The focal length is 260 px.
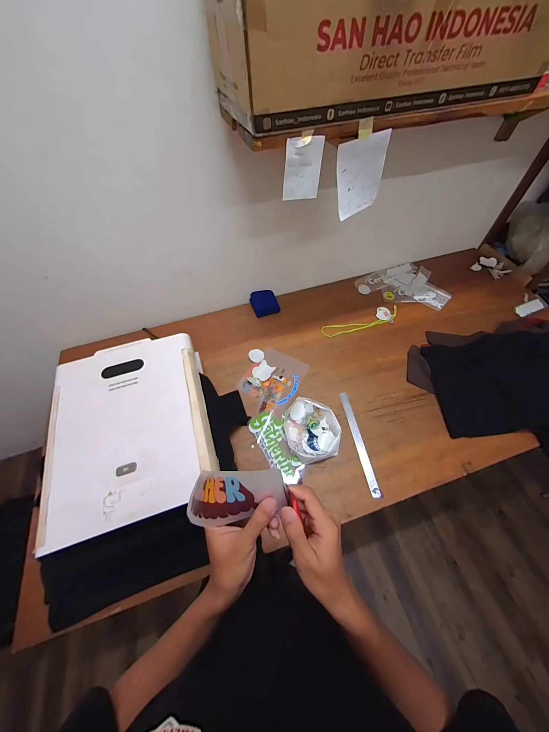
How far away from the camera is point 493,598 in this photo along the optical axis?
122.8 centimetres

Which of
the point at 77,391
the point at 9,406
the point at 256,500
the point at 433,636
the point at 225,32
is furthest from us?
the point at 9,406

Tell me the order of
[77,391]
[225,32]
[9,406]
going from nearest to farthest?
[225,32]
[77,391]
[9,406]

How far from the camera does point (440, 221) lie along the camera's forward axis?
1189 millimetres

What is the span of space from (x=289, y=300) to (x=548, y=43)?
878 millimetres

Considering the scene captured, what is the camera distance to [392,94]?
481 mm

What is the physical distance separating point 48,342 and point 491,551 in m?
2.52

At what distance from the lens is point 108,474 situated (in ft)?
2.06

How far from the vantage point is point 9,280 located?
1041 millimetres

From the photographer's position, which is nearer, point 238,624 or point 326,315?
point 238,624

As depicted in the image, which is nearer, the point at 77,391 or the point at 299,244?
the point at 77,391

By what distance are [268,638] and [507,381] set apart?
3.300ft

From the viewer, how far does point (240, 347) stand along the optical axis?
1056mm

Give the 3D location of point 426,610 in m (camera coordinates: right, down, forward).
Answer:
(0.698, 1.123, 1.199)

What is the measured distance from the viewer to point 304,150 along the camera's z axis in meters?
0.51

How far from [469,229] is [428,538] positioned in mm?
1559

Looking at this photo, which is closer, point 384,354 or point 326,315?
point 384,354

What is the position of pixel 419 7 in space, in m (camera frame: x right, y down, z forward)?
(0.225, -0.556, 0.405)

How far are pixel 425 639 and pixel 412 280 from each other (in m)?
1.63

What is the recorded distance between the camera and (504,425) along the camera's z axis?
839 millimetres

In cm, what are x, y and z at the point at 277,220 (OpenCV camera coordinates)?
(1.2, -56.8, 101.6)

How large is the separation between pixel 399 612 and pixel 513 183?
1.98 metres

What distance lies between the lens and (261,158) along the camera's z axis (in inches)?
33.65
